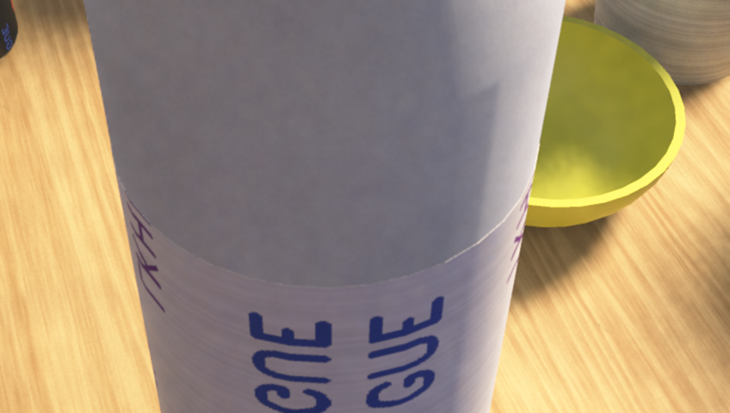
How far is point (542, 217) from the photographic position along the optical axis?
0.370 m

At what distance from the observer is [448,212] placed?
186 mm

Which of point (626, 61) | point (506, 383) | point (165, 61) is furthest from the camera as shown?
point (626, 61)

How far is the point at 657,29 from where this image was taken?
429 millimetres

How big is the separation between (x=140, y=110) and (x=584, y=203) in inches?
8.38

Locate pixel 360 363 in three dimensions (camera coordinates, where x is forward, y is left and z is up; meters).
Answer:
(0.208, 0.001, -0.027)

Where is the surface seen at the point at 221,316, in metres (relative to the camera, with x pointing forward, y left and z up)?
(0.203, 0.024, -0.018)

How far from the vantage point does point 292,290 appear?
0.192 m

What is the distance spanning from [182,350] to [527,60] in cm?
8.7

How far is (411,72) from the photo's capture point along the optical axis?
0.163 meters

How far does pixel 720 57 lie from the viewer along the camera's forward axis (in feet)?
1.436

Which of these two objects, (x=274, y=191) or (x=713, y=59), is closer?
(x=274, y=191)

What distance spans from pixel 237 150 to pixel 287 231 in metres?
0.017

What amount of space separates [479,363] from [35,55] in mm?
276

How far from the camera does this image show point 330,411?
0.218m

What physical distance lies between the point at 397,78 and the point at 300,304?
4.8cm

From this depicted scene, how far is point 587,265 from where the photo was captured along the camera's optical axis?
15.32 inches

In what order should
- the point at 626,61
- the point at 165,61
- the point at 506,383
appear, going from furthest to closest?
the point at 626,61, the point at 506,383, the point at 165,61

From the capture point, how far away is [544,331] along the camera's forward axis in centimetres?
37.1

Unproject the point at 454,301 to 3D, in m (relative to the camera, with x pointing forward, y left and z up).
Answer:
(0.206, -0.015, -0.016)

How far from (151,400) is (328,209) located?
0.192 metres

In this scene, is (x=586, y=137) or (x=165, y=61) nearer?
(x=165, y=61)

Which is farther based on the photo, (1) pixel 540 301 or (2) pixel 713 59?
(2) pixel 713 59
